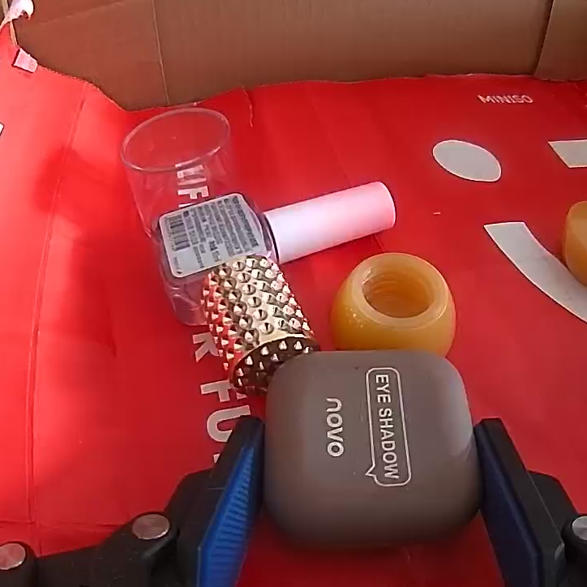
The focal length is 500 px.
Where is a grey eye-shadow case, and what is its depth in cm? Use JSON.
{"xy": [370, 445], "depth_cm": 10.5}
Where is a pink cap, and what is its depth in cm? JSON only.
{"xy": [282, 229], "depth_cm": 15.0}
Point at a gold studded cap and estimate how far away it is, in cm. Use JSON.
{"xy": [258, 332], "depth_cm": 12.3}
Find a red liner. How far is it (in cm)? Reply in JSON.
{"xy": [47, 419], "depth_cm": 10.9}
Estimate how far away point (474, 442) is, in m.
0.109
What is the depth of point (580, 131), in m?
0.249
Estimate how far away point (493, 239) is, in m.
0.181
